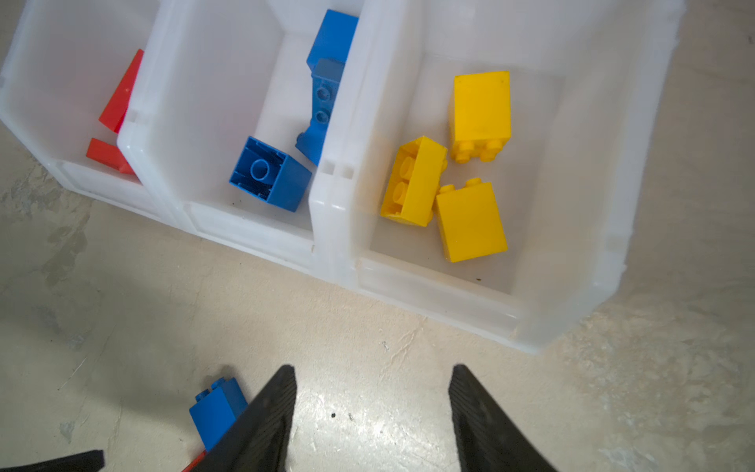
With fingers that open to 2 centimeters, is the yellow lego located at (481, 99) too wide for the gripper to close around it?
Yes.

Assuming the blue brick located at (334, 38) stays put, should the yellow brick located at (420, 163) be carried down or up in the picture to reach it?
Up.

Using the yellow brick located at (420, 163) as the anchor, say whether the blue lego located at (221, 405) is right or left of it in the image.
Left.

